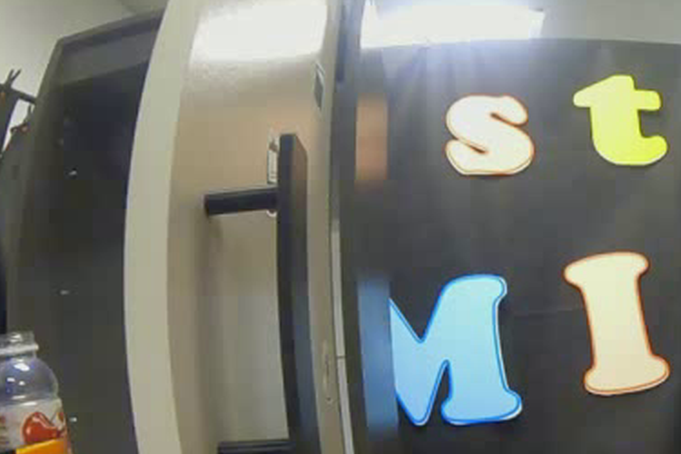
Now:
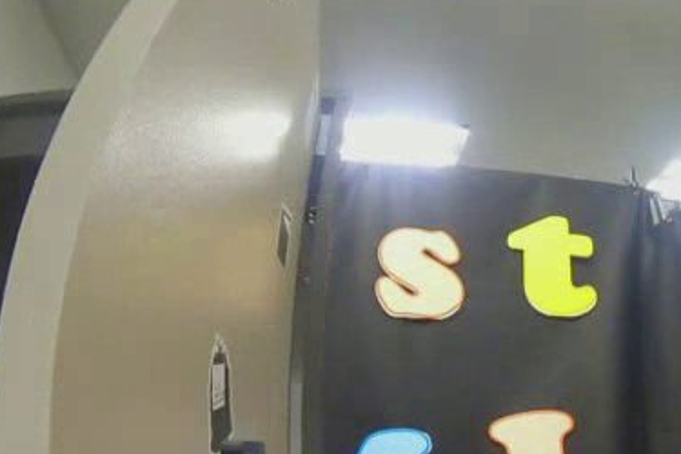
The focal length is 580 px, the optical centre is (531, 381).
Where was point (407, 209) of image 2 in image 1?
[471, 79]
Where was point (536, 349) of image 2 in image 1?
[608, 196]
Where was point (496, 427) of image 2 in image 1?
[571, 270]
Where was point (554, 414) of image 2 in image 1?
[629, 256]
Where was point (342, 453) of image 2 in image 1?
[421, 302]
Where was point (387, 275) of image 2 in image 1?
[456, 138]
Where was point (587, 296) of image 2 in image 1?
[657, 146]
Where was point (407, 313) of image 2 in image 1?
[478, 170]
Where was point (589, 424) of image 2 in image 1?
[663, 264]
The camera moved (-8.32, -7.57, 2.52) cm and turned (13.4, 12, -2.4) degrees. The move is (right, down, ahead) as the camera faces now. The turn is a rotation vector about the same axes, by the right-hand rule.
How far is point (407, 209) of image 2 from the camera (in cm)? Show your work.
Match in image 1: (471, 79)
Lens distortion: too large to triangulate
Depth ≈ 114.7 cm
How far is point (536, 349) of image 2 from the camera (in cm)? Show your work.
Match in image 1: (608, 196)
Lens distortion: too large to triangulate
Depth ≈ 111.8 cm
